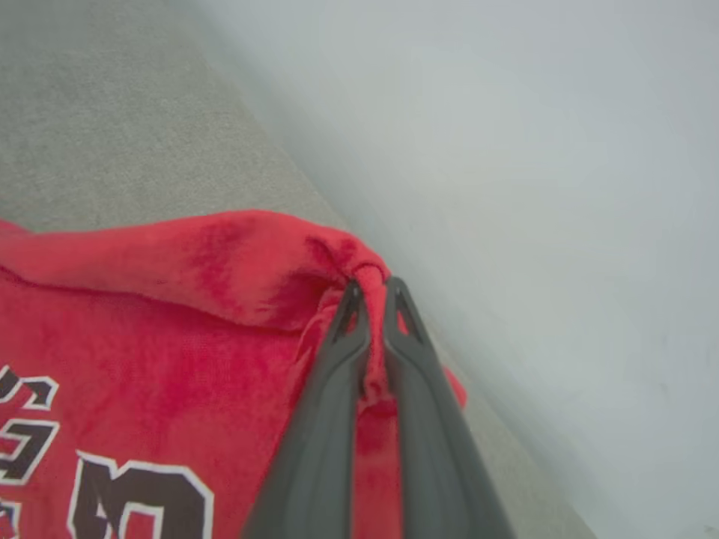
(1) How far away does the spot at pixel (x=270, y=72) sit from the point where this was shot in inches?
Solution: 18.0 in from the camera.
(2) Does the spot at pixel (x=323, y=19) lie farther from the camera than the spot at pixel (x=156, y=104)?
Solution: yes
(3) I need the actual distance from the spot at pixel (x=562, y=191) to the spot at pixel (x=711, y=293), not the on-screen one. Use inches.
Solution: Roughly 5.5 in.
(4) Camera-wise, the spot at pixel (x=625, y=459) or the spot at pixel (x=562, y=191), which is closer?
Solution: I'd say the spot at pixel (x=562, y=191).
(5) Determine whether the spot at pixel (x=80, y=166) is positioned farther from the camera than the spot at pixel (x=711, y=293).
Solution: no
(6) Estimate, in the real 3D scene, the distance from the spot at pixel (x=156, y=104) to the spot at pixel (x=270, y=72). Use inches.
Solution: Close to 8.5 in.
